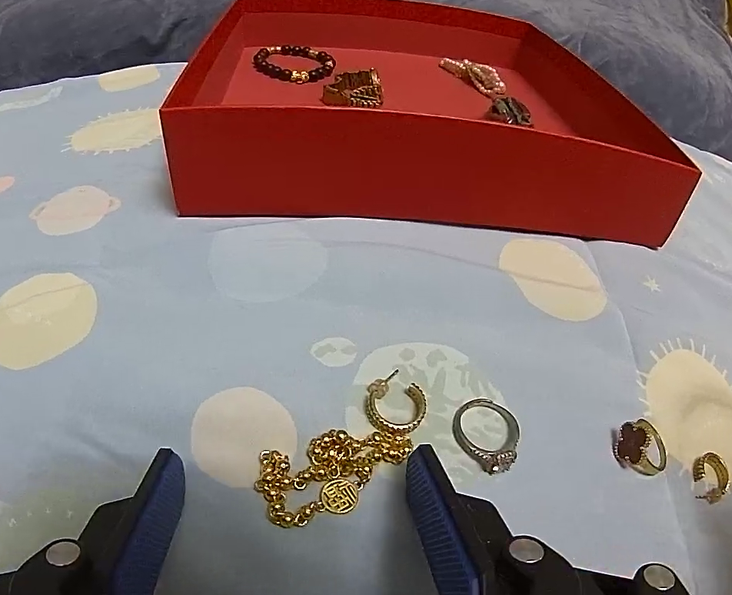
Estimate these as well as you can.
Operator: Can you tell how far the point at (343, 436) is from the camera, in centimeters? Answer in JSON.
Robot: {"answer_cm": 12.7}
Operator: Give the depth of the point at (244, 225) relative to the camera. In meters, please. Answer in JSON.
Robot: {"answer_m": 0.182}
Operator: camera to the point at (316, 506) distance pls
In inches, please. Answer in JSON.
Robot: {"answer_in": 4.4}
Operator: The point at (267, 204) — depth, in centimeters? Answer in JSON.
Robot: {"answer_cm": 18.4}
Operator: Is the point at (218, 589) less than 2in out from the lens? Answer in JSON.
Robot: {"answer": false}
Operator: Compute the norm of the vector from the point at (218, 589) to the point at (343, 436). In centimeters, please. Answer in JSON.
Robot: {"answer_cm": 5.3}
